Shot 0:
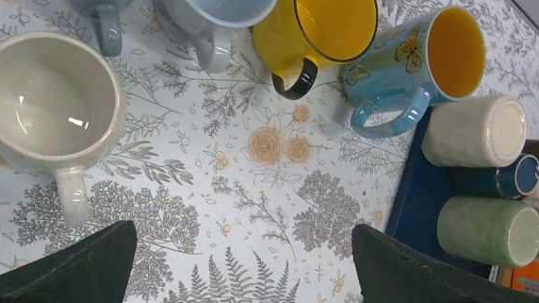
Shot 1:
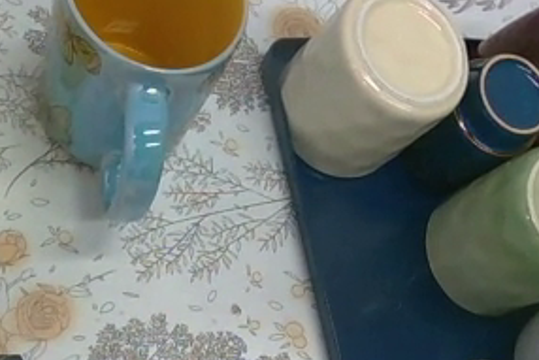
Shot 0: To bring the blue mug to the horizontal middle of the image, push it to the left.
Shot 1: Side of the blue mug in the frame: left.
